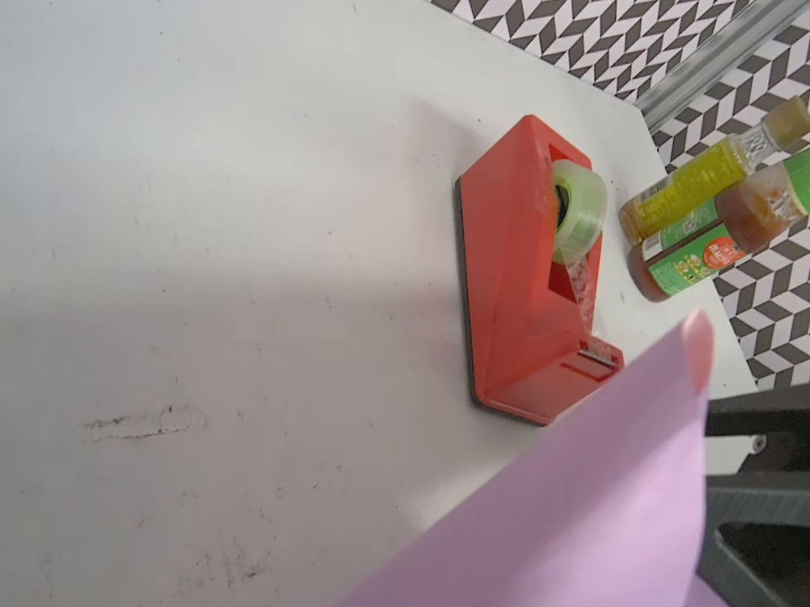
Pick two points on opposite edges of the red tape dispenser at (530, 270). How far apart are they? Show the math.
Real span ≈ 8.1 cm
Edges: (460, 277), (599, 264)
Span in the image = √((599 − 460)² + (277 − 264)²) = 140 px
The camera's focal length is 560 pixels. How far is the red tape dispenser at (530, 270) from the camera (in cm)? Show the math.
Depth = focal length × real span ÷ span in the image = 560 × 8.1 ÷ 140 = 32.4 cm
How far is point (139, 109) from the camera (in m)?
0.256
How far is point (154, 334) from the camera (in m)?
0.221
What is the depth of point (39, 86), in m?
0.229
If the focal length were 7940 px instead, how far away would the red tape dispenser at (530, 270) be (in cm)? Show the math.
Depth = focal length × real span ÷ span in the image = 7940 × 8.1 ÷ 140 = 459.4 cm
